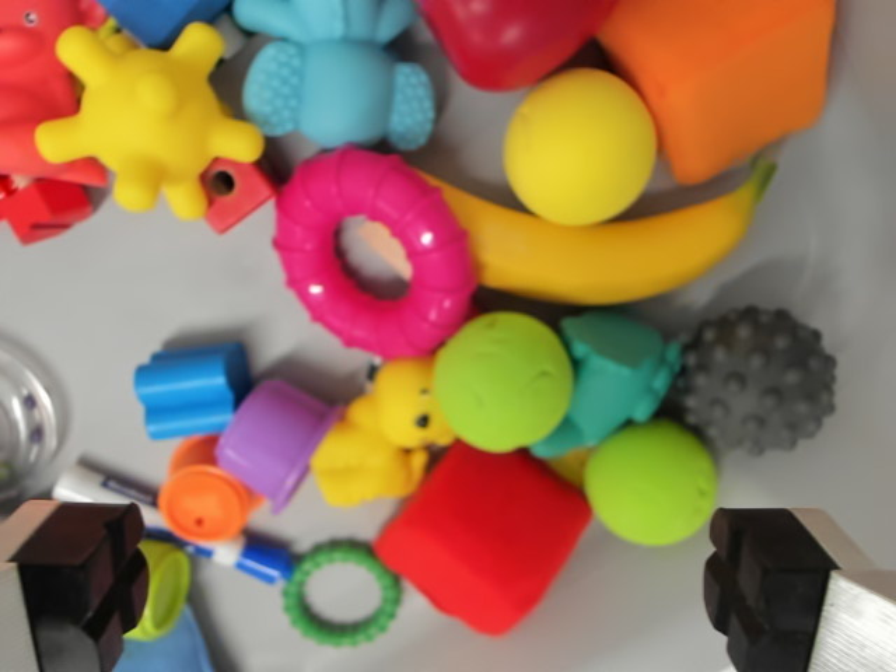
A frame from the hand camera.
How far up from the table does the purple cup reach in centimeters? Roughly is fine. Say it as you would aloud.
Six centimetres.
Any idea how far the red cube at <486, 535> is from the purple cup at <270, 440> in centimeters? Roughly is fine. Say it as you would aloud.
Eleven centimetres.
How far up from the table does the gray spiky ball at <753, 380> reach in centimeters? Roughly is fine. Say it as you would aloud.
Seven centimetres.
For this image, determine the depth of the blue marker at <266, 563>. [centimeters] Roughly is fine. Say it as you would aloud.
Thirty-seven centimetres.
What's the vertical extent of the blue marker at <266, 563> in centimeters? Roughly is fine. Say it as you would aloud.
Two centimetres.
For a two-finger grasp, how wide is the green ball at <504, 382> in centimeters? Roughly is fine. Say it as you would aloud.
Six centimetres.
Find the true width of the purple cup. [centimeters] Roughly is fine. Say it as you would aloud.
Four centimetres.
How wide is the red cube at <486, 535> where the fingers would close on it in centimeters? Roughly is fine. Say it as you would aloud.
Eight centimetres.
